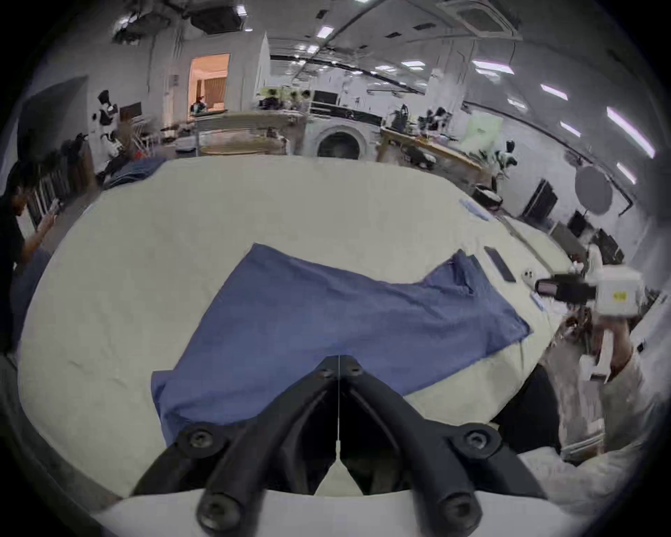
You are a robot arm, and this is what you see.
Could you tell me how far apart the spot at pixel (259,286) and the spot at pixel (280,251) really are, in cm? 9 centimeters
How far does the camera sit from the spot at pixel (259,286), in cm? 31 centimeters
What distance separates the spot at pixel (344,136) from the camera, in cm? 131 centimeters
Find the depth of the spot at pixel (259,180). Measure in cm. 59 centimeters
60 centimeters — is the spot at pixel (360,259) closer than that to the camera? Yes
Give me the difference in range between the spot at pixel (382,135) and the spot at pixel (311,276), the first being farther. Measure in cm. 106 centimeters
